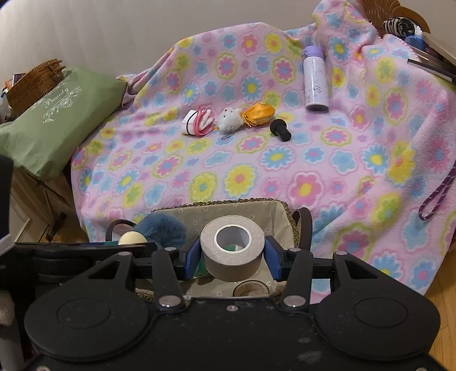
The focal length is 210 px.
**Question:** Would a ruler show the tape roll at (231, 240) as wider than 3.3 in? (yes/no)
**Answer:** no

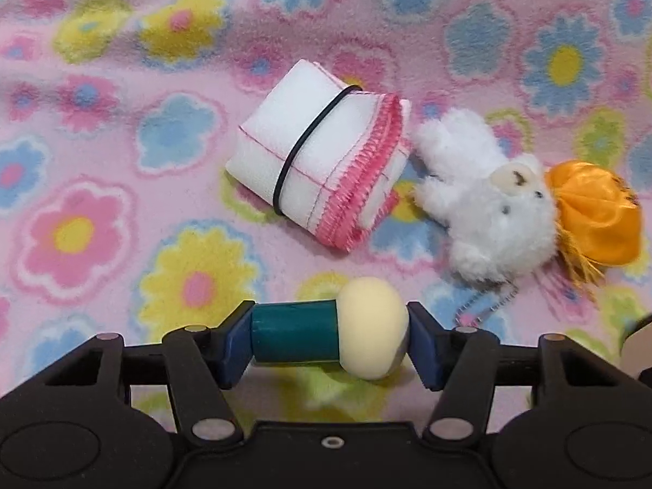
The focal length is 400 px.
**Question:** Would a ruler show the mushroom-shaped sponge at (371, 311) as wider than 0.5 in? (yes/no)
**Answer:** yes

